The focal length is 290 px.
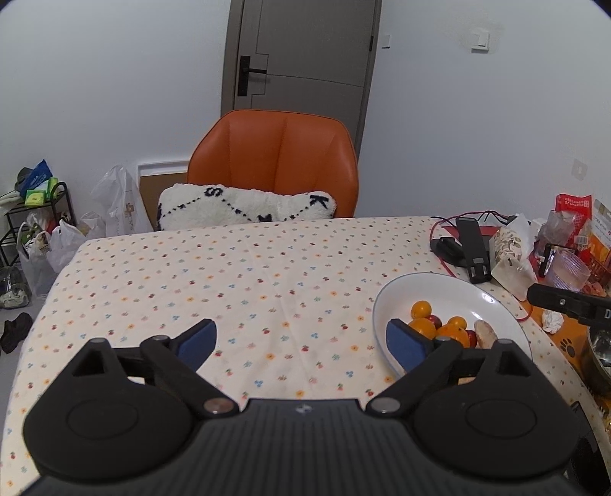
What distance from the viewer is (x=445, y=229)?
57.0 cm

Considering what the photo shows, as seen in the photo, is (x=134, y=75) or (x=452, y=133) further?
(x=134, y=75)

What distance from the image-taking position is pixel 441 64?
965 millimetres

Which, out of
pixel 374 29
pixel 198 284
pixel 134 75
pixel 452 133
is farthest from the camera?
pixel 374 29

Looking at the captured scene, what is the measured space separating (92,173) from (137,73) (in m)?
0.639

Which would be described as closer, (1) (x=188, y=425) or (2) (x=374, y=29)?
(1) (x=188, y=425)

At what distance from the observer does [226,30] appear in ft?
3.701

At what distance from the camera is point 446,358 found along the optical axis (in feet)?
0.262

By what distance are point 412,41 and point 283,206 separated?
1.217 meters

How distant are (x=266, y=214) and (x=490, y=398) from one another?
691 mm

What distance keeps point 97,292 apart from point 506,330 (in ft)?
1.717

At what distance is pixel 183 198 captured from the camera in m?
0.692

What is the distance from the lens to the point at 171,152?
4.683ft

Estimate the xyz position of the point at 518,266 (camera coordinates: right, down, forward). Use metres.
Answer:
(0.349, 0.018, 0.367)

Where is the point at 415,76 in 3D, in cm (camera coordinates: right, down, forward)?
(56.4, -90.4, 114.5)

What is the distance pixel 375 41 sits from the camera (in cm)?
134.8

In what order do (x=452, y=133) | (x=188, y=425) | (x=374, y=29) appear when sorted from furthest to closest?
1. (x=374, y=29)
2. (x=452, y=133)
3. (x=188, y=425)

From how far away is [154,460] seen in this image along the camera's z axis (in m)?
0.038

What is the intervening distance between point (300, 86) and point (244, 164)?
981 millimetres

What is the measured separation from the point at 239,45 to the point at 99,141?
3.118 feet

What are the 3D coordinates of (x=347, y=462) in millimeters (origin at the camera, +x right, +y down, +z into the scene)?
(8, 38, 42)

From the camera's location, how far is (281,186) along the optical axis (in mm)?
804

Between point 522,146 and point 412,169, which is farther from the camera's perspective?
point 412,169
